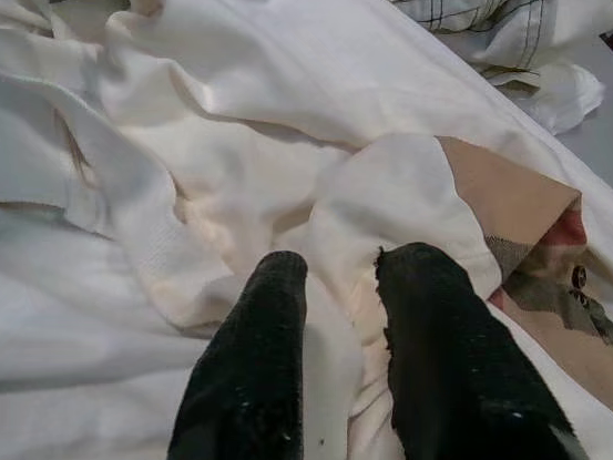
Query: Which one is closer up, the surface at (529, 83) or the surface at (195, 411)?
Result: the surface at (195, 411)
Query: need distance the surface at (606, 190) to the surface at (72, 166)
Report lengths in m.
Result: ~0.295 m
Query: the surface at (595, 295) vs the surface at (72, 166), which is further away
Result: the surface at (595, 295)
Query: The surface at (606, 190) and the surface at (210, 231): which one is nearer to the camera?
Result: the surface at (210, 231)
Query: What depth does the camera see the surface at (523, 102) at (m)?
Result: ~0.378 m
